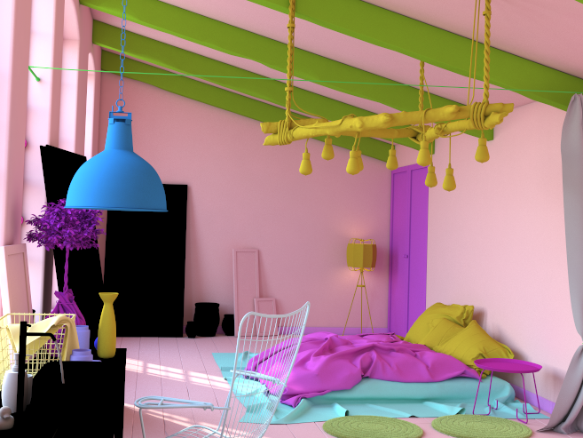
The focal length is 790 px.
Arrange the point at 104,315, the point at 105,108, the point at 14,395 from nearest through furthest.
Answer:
the point at 14,395 < the point at 104,315 < the point at 105,108

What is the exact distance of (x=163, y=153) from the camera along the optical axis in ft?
38.3

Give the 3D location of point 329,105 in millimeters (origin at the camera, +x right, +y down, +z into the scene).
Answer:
(496, -1479, 10201)

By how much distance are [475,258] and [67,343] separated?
607cm

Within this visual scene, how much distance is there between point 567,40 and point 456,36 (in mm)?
917

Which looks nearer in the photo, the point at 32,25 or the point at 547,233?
the point at 32,25

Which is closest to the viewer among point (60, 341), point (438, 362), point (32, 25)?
point (60, 341)

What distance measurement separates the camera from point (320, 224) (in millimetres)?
12093

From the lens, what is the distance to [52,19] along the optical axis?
243 inches

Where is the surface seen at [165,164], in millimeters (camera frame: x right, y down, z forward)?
(-1877, -807, 11675)

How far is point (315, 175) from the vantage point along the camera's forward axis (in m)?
12.1

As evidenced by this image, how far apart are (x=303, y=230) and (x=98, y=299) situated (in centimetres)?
553

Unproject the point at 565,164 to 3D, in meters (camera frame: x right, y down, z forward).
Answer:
(2.24, -0.44, 6.44)

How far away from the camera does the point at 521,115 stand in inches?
316

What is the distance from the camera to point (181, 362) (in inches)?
365

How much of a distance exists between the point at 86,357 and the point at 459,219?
21.4ft

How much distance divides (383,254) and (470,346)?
434 cm

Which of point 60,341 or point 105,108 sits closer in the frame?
point 60,341

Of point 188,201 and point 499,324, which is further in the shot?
point 188,201

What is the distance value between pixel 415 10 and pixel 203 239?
6338mm

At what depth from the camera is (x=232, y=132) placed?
1186 cm

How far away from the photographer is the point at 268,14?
7.43 metres

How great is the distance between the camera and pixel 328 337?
28.1ft
